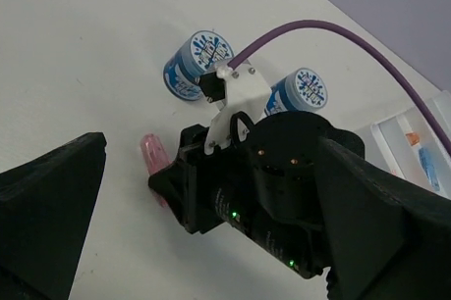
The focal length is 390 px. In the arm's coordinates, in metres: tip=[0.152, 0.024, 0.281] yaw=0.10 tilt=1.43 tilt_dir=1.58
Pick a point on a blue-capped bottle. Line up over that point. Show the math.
Blue-capped bottle: pixel (204, 48)
Where the gripper would land: (53, 242)
Offset right in the picture: about 0.107 m
Offset up in the picture: about 0.217 m
Picture right, in the arm's axes = (cos(yaw), sin(yaw)) = (cos(0.10), sin(0.10)) = (0.995, 0.100)
Picture up, in the arm's axes = (-sin(yaw), cos(yaw)) = (-0.100, 0.995)
Move = offset right * picture right + offset up * picture up = 0.107 * (0.995, 0.100) + 0.217 * (-0.100, 0.995) = (0.085, 0.227) m
New position = tip + move = (0.152, 0.024) + (0.085, 0.227) = (0.237, 0.251) m
Length of the move = sqrt(0.085^2 + 0.227^2) = 0.242 m
Already lined up (within 0.02 m)? 0.242 >= 0.02, so no
